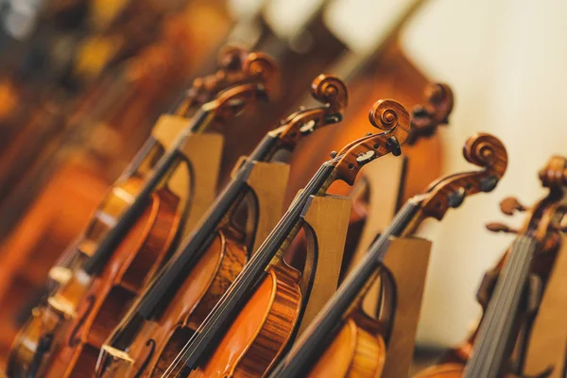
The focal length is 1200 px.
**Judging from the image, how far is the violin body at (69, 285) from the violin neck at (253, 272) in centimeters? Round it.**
50cm

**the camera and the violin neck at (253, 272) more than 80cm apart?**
yes

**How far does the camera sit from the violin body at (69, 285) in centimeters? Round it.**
166cm

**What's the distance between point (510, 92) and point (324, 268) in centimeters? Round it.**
87cm

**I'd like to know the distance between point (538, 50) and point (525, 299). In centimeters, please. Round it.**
87cm

